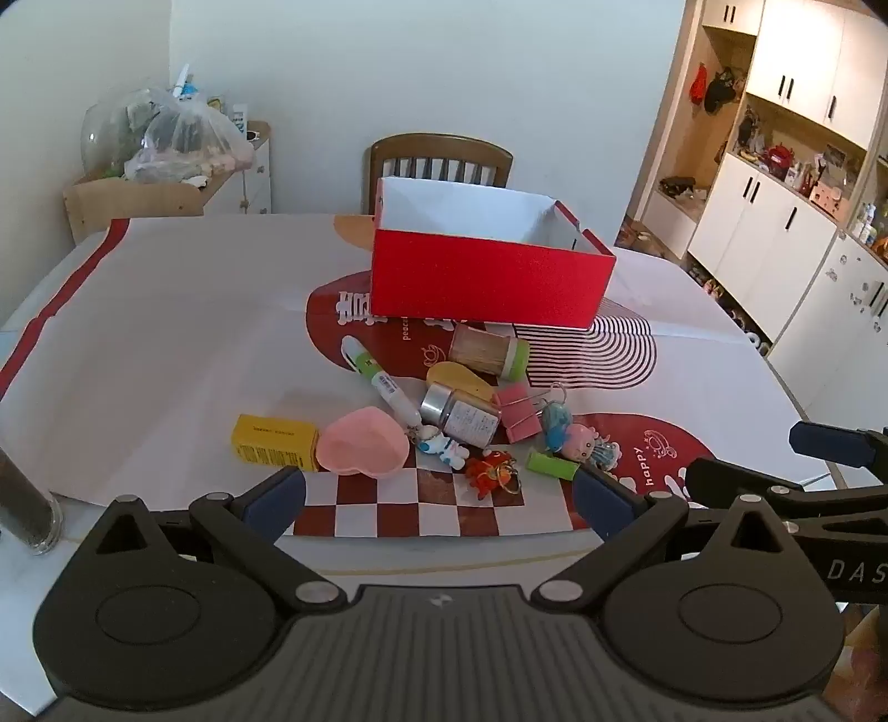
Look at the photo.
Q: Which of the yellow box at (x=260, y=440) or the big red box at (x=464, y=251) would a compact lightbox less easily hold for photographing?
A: The big red box.
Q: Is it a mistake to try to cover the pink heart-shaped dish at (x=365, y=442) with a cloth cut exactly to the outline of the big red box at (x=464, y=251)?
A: No.
